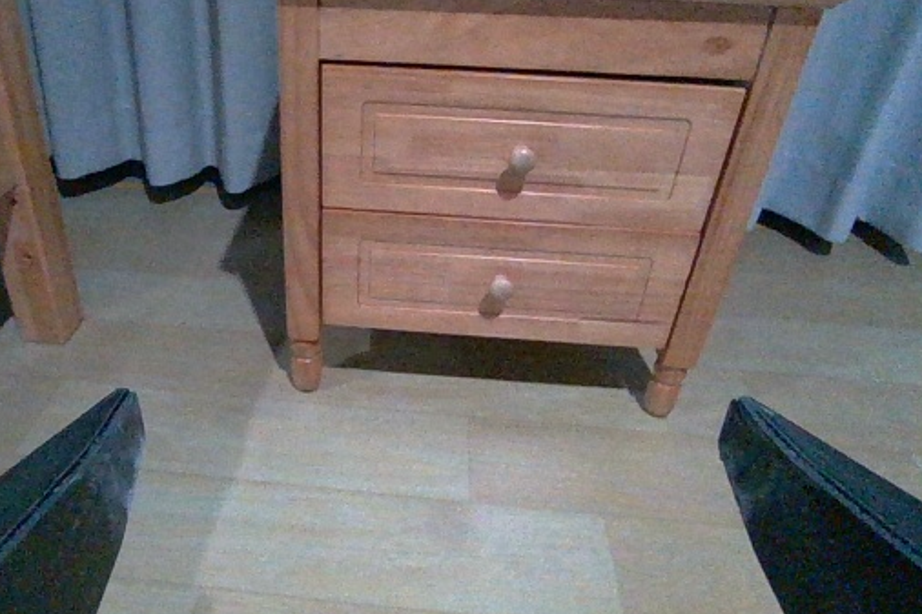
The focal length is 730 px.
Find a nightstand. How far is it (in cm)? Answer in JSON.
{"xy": [536, 102], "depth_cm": 62.8}
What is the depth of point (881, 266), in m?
1.110
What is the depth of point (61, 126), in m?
1.104
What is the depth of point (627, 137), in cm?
63.5
